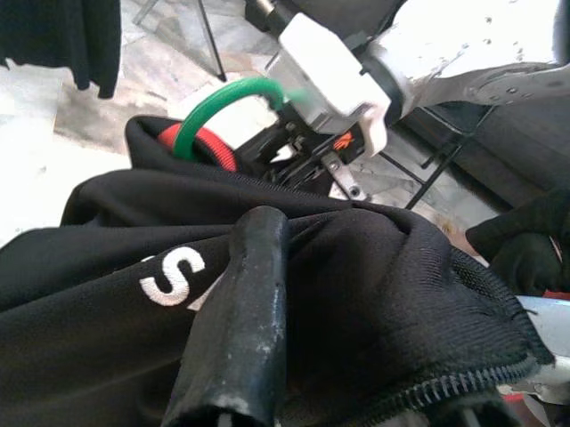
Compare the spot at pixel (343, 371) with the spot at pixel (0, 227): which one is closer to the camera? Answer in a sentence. The nearer one is the spot at pixel (343, 371).
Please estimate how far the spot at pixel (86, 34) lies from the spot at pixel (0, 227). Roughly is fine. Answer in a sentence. That's roughly 20 inches.
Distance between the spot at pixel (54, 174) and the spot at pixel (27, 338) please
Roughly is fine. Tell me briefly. About 38 inches apart.
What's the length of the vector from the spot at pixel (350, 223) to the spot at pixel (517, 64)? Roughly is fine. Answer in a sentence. My estimate is 7 inches.
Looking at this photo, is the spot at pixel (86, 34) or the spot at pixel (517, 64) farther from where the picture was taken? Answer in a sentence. The spot at pixel (86, 34), it's more distant.
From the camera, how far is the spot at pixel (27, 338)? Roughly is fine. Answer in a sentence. It's roughly 4 inches from the lens.
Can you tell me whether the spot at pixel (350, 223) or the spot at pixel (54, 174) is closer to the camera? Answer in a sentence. The spot at pixel (350, 223) is closest.
